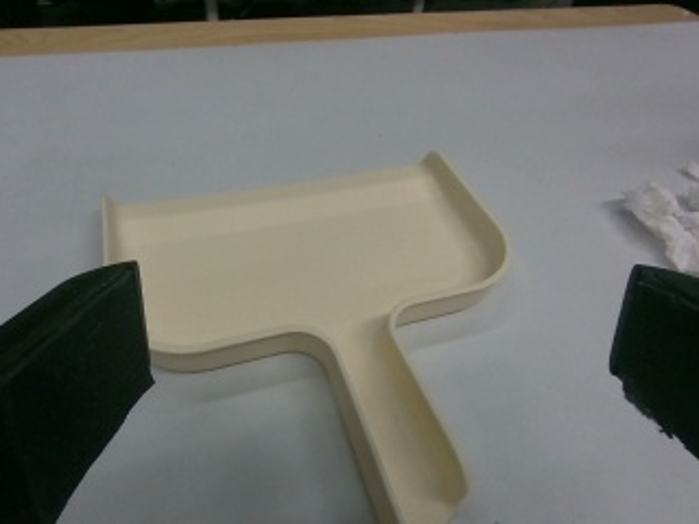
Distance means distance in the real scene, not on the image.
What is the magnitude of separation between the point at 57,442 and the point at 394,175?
0.739 feet

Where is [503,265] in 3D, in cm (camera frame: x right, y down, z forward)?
(6.8, 0.1, 21.1)

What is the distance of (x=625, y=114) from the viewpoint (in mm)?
360

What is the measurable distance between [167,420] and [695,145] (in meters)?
0.38

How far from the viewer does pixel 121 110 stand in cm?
28.9

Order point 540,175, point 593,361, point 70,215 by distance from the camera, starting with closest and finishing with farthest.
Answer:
1. point 593,361
2. point 70,215
3. point 540,175

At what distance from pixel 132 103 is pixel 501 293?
24.8 centimetres

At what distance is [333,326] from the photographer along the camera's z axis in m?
0.20

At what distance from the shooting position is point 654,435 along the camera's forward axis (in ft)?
0.60

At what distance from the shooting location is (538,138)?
1.053ft

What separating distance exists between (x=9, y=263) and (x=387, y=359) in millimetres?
168

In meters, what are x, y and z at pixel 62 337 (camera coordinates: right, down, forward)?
(-0.040, 0.010, 0.064)

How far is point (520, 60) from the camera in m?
0.41

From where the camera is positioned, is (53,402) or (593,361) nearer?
(53,402)

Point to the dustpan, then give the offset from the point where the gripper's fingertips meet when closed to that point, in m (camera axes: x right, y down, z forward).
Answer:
(309, 263), offset (-0.025, -0.007, 0.105)

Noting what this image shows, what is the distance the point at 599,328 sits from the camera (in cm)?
21.6

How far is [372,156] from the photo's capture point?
28.6 centimetres

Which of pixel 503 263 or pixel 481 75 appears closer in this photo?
pixel 503 263
